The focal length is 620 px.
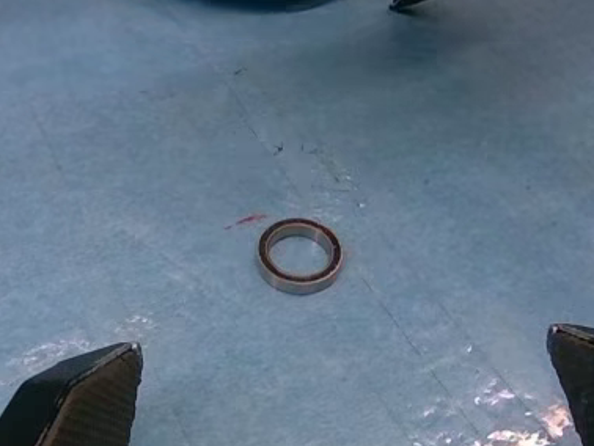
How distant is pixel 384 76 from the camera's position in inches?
7.96

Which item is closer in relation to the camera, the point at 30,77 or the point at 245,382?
the point at 245,382

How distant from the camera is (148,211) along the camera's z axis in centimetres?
15.6

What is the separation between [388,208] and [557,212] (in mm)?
48

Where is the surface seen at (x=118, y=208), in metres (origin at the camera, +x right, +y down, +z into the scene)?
(-0.045, -0.003, 0.156)

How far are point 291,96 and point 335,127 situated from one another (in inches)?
0.72

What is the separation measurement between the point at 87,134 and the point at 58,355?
68 mm

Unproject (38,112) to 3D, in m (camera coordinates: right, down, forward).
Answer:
(-0.073, -0.031, 0.175)

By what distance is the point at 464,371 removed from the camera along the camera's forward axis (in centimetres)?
13.7

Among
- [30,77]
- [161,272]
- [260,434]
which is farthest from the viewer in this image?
[30,77]

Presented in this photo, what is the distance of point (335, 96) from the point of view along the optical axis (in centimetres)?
19.3

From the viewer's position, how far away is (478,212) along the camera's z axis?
0.168m

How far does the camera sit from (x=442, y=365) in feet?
0.450

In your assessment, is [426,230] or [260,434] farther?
[426,230]

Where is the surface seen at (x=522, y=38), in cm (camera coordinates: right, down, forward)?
(8.0, -6.5, 22.5)

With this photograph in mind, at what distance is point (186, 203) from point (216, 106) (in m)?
0.039

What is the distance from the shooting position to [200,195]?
0.530ft

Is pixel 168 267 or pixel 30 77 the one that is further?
pixel 30 77

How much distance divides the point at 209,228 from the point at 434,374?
6.4 cm

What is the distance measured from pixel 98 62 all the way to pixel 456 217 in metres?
0.117

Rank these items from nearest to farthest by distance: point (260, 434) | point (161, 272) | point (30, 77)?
1. point (260, 434)
2. point (161, 272)
3. point (30, 77)

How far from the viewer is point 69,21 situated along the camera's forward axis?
0.204 metres

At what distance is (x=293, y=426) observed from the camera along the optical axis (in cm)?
12.4
